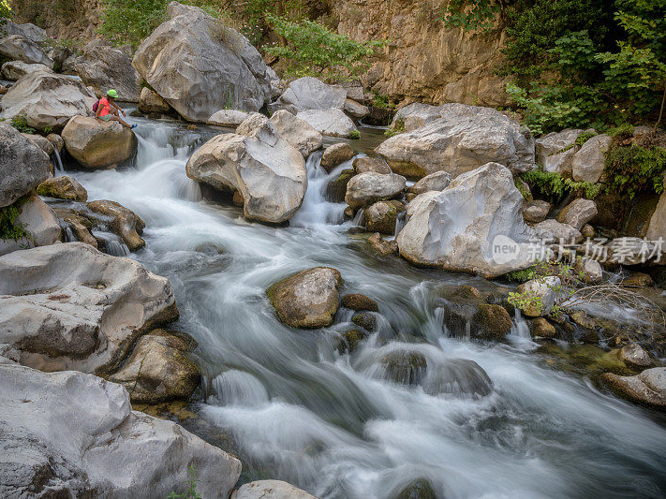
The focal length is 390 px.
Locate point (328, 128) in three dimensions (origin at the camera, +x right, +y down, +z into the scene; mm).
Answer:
(-162, -3923, 12756)

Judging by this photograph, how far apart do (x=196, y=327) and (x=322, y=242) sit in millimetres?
3306

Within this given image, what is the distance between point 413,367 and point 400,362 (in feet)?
0.51

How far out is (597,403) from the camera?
441 centimetres

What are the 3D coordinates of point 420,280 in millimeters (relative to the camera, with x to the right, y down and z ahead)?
(1365, 485, 6214)

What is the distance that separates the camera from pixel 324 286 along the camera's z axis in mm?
4905

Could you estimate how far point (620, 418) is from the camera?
13.9 ft

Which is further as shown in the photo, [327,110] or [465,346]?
[327,110]

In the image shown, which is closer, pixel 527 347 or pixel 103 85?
pixel 527 347

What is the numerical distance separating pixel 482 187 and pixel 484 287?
167 cm

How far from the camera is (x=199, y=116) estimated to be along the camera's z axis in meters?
11.3

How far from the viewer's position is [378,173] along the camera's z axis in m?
8.06

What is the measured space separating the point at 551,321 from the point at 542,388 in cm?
129

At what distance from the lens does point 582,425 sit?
13.6 ft

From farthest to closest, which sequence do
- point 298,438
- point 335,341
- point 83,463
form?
point 335,341
point 298,438
point 83,463

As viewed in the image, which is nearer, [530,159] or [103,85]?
[530,159]

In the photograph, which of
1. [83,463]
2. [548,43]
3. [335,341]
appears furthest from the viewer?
[548,43]

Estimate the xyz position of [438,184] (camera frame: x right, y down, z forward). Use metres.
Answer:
(2.13, -1.31, 7.99)

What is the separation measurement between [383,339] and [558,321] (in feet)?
8.70

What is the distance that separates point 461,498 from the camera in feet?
10.2

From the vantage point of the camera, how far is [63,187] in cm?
612

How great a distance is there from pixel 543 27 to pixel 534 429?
1105 cm

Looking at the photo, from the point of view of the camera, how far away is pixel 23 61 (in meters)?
12.5
